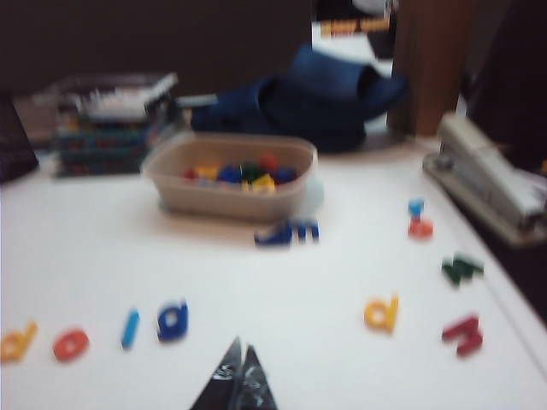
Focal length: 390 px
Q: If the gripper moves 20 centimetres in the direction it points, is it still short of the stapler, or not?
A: Yes
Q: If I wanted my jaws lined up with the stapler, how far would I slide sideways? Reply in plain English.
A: Just about 19.8 centimetres right.
